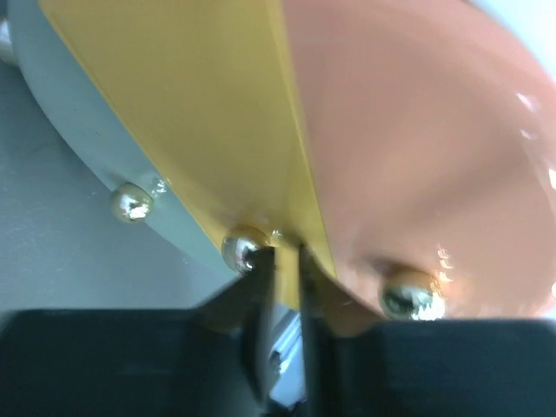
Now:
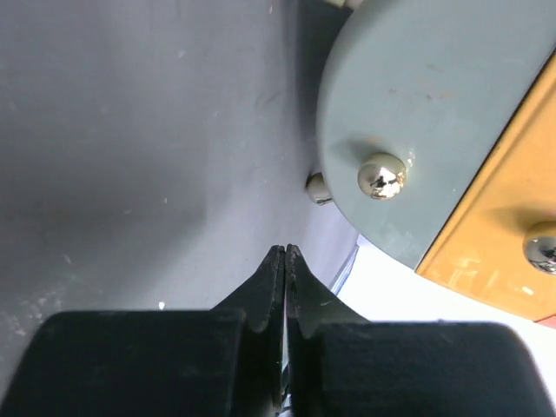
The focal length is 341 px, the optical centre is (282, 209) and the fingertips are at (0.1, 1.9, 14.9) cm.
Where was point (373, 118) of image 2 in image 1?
[99, 155]
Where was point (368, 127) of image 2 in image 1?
[104, 162]
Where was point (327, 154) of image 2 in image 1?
[104, 182]
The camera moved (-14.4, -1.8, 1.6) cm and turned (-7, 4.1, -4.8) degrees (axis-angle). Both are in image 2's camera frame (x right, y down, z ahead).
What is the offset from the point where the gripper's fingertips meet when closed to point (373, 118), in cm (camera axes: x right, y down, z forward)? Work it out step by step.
Match in image 1: (99, 155)
Lens distortion: small
Without the rotation = (99, 155) rotated by (7, -4.1, 4.8) degrees = (67, 90)
Shift in x = 67 - 373 = -306 px
Pixels from centre = 67 - 282 = -215 px
Depth = (focal length × move right - pixels from centre × move ahead) / shift = (341 × (-14.4) - (-215) × 1.6) / (-306) = (-4910.4 - (-344)) / (-306) = -4566.4 / (-306) = 14.9 cm
Right of the camera = (x - centre x) × depth / focal length = (373 - 282) × 14.9 / 341 = 4.0 cm
Down from the camera = (y - centre y) × depth / focal length = (118 - 209) × 14.9 / 341 = -4.0 cm
From the fingertips = (right, down, depth) - fingertips = (4.0, -4.0, 14.9) - (0.1, 1.9, 14.9) = (3.9, -5.9, 0.0) cm
Between the fingers? no
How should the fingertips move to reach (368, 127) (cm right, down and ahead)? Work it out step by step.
Match in image 1: (104, 162)
Lens distortion: small
Without the rotation = (104, 162) rotated by (7, -4.1, 4.8) degrees = (73, 99)
Shift in x = 73 - 368 = -295 px
Pixels from centre = 73 - 282 = -209 px
Depth = (focal length × move right - pixels from centre × move ahead) / shift = (341 × (-14.4) - (-209) × 1.6) / (-295) = (-4910.4 - (-334.4)) / (-295) = -4576 / (-295) = 15.5 cm
Right of the camera = (x - centre x) × depth / focal length = (368 - 282) × 15.5 / 341 = 3.9 cm
Down from the camera = (y - centre y) × depth / focal length = (127 - 209) × 15.5 / 341 = -3.7 cm
From the fingertips = (right, down, depth) - fingertips = (3.9, -3.7, 15.5) - (0.1, 1.9, 14.9) = (3.8, -5.6, 0.6) cm
Between the fingers? no
